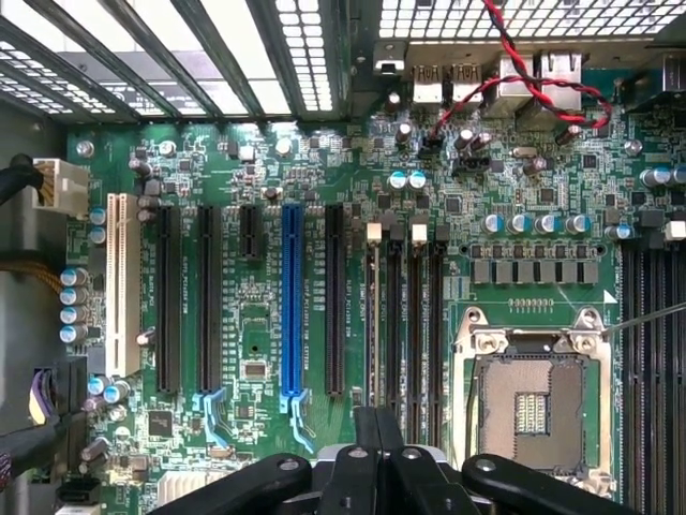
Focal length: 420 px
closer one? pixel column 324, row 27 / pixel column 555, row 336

Pixel column 324, row 27.

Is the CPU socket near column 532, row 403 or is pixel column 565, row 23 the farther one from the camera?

The CPU socket near column 532, row 403.

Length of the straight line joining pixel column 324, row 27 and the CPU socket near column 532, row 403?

Around 0.187 m.

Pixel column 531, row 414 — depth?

Around 0.204 m.

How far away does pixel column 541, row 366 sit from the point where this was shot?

Around 0.204 m.

